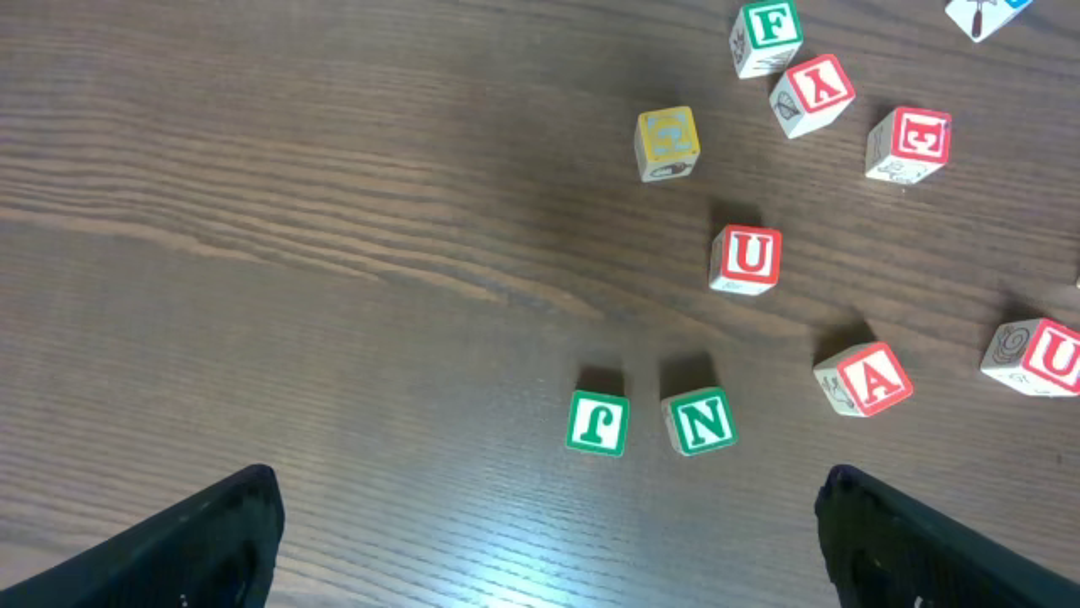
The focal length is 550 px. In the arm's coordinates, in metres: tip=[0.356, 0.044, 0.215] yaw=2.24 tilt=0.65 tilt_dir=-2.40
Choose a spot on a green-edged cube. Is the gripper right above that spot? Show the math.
Green-edged cube: pixel (598, 411)
Going straight down, the gripper lands at: (560, 439)
Gap right in the image ≈ 0.020 m
Gap up in the image ≈ 0.016 m
Image right, in the arm's axes = (cos(yaw), sin(yaw)) = (cos(2.24), sin(2.24)) = (-0.620, 0.784)
Image up, in the arm's axes = (-sin(yaw), cos(yaw)) = (-0.784, -0.620)
Move = gap right × image right + gap up × image up = 0.020 × (-0.620, 0.784) + 0.016 × (-0.784, -0.620) = (-0.025, 0.006) m
Target = tip + move = (0.356, 0.044) + (-0.025, 0.006) = (0.331, 0.050) m
Distance to move = √((-0.025)² + 0.006²) = 0.026 m
Lined up (within 0.02 m)? 0.026 ≥ 0.02, so no
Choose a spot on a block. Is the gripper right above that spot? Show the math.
Block: pixel (766, 32)
Going straight down, the gripper lands at: (560, 439)
Gap right in the image ≈ 0.118 m
Gap up in the image ≈ 0.232 m
Image right, in the arm's axes = (cos(yaw), sin(yaw)) = (cos(2.24), sin(2.24)) = (-0.620, 0.784)
Image up, in the arm's axes = (-sin(yaw), cos(yaw)) = (-0.784, -0.620)
Move = gap right × image right + gap up × image up = 0.118 × (-0.620, 0.784) + 0.232 × (-0.784, -0.620) = (-0.255, -0.051) m
Target = tip + move = (0.356, 0.044) + (-0.255, -0.051) = (0.101, -0.007) m
Distance to move = √((-0.255)² + (-0.051)²) = 0.260 m
Lined up (within 0.02 m)? 0.260 ≥ 0.02, so no
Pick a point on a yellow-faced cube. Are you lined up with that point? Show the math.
Yellow-faced cube: pixel (665, 135)
Going straight down, the gripper lands at: (560, 439)
Gap right in the image ≈ 0.059 m
Gap up in the image ≈ 0.168 m
Image right, in the arm's axes = (cos(yaw), sin(yaw)) = (cos(2.24), sin(2.24)) = (-0.620, 0.784)
Image up, in the arm's axes = (-sin(yaw), cos(yaw)) = (-0.784, -0.620)
Move = gap right × image right + gap up × image up = 0.059 × (-0.620, 0.784) + 0.168 × (-0.784, -0.620) = (-0.168, -0.058) m
Target = tip + move = (0.356, 0.044) + (-0.168, -0.058) = (0.188, -0.014) m
Distance to move = √((-0.168)² + (-0.058)²) = 0.178 m
Lined up (within 0.02 m)? 0.178 ≥ 0.02, so no
